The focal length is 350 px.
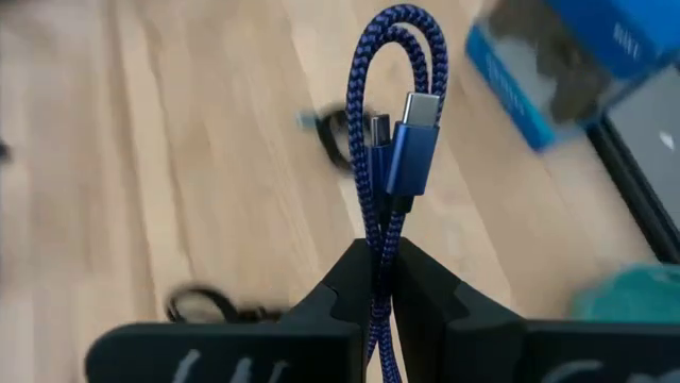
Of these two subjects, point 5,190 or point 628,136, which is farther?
point 5,190

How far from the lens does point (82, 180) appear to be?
0.428 m

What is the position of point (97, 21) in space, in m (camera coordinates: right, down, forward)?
(-0.358, -0.253, 0.500)

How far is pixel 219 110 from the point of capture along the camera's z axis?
444mm

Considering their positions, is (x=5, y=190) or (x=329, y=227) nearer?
(x=329, y=227)

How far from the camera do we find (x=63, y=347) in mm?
373

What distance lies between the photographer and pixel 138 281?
38.7cm

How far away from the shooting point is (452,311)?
61 millimetres

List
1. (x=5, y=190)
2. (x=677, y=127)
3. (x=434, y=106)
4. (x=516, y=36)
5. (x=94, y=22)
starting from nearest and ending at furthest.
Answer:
(x=434, y=106) < (x=516, y=36) < (x=677, y=127) < (x=5, y=190) < (x=94, y=22)

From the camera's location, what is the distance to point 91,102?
460 millimetres

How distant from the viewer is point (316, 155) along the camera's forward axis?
0.418 metres

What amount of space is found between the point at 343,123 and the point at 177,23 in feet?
0.965

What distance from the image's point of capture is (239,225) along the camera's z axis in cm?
39.9

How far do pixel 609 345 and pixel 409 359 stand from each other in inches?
1.97

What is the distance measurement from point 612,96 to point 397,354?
1.030 ft

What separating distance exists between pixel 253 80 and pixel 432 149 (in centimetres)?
41.9

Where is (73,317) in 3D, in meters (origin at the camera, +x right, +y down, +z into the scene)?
(-0.299, 0.138, 0.381)
